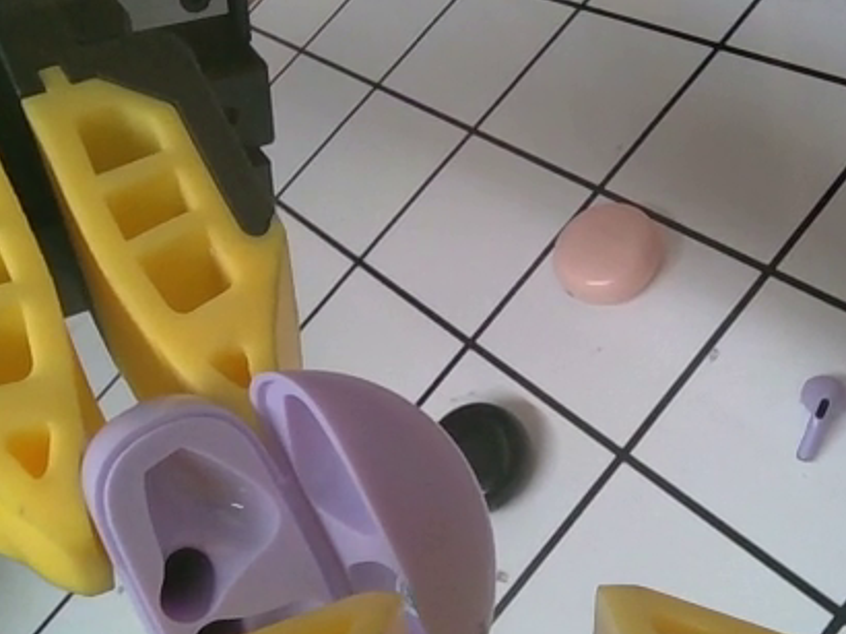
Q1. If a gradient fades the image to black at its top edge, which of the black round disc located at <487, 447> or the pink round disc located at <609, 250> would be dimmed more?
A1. The pink round disc.

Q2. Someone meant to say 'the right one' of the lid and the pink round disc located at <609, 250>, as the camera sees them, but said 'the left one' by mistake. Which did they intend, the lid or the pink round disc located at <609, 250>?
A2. The pink round disc.

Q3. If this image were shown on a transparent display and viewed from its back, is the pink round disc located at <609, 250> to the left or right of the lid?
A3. Left.

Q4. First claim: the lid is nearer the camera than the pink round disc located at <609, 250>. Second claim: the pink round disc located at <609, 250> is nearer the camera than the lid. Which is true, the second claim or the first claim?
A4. The first claim.

